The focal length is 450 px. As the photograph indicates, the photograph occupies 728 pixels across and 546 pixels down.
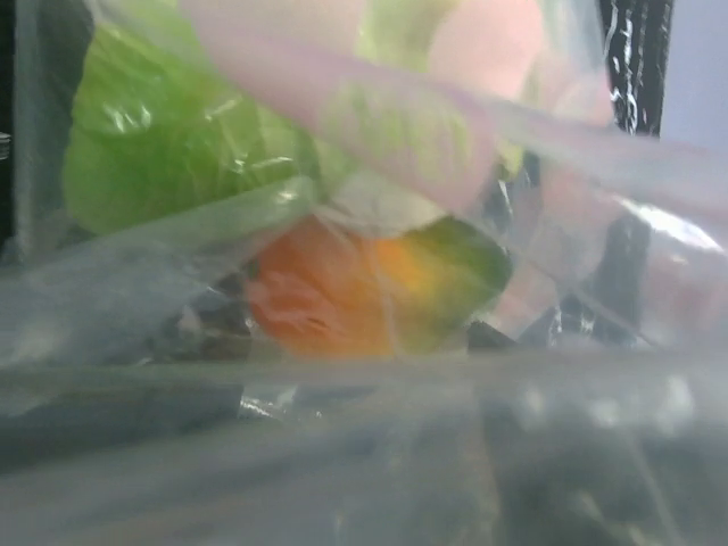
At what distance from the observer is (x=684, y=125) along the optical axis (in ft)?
1.350

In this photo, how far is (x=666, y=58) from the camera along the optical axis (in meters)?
0.368

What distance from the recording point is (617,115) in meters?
0.327

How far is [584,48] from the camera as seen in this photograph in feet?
0.928

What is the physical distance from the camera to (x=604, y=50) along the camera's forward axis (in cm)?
30.1

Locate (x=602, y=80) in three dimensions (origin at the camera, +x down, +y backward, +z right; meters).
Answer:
(-0.137, -0.306, 0.165)

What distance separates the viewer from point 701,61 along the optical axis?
407mm

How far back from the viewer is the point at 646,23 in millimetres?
334

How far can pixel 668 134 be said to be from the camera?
1.298 ft

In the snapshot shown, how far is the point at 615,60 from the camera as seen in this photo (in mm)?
313
